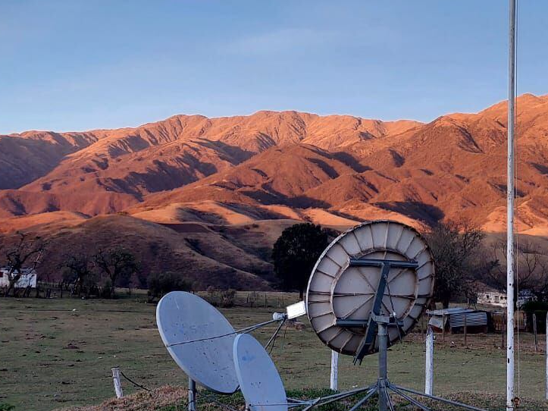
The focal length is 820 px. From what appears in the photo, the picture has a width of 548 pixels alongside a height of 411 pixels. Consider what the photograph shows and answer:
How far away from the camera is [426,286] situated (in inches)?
557

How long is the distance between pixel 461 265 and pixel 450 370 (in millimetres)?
25408

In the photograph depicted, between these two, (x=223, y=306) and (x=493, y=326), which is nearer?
(x=493, y=326)

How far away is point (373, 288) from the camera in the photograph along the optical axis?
1357 centimetres

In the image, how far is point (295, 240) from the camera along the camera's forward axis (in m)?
74.3

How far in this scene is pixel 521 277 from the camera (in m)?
71.6

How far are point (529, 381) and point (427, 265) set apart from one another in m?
12.4

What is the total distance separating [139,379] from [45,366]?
4900 millimetres

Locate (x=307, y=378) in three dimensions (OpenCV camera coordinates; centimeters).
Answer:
(106, 535, 2555)

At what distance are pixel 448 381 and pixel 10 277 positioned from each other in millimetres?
48609

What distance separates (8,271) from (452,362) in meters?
46.0

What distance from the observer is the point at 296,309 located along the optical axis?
1362 centimetres

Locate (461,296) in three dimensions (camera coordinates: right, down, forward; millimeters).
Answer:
(12503, 6061, 54013)

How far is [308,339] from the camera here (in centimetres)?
4138

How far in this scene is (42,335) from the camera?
39561 mm

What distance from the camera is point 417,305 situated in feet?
46.0

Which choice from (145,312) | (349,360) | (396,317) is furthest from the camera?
(145,312)

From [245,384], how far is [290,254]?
204 ft

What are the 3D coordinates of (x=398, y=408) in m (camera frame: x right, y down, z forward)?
(2.15, 3.50, 14.11)

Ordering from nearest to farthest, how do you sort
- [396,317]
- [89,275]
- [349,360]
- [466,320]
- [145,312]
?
[396,317] < [349,360] < [466,320] < [145,312] < [89,275]

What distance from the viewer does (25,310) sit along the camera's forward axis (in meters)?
52.6

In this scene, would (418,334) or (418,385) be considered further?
(418,334)
